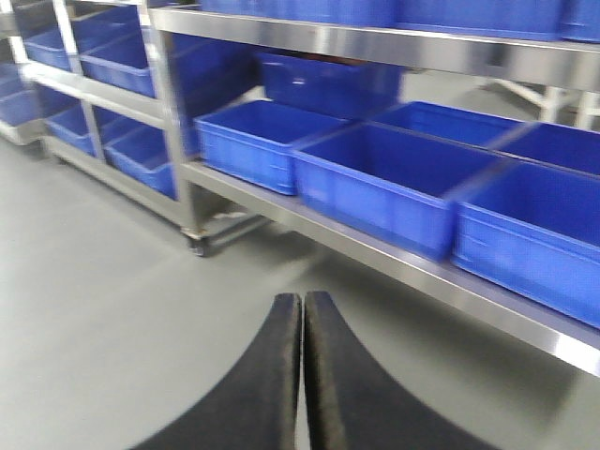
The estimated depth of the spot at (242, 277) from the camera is 1.5 meters.
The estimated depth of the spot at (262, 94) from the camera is 1.8 meters.
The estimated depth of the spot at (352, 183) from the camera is 1.1 meters.
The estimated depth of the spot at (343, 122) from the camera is 1.5 meters.
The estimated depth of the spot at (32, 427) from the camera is 1.1 meters.
